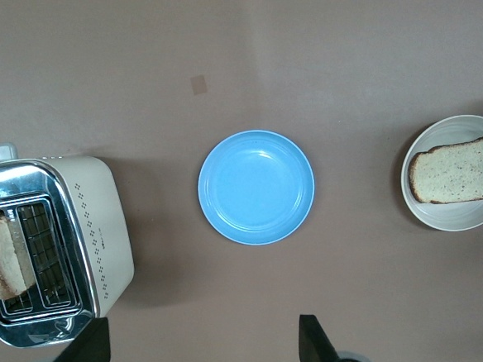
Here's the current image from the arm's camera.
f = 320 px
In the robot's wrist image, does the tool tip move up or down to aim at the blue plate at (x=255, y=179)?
Up in the wrist-cam view.
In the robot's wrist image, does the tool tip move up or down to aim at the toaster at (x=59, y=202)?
Up in the wrist-cam view.
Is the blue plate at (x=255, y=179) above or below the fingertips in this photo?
The blue plate at (x=255, y=179) appears above the fingertips in the photo.
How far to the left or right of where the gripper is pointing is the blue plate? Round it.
Looks like 0.06m to the right.
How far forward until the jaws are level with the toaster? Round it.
Close to 0.24m.
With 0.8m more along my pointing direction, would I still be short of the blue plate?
no
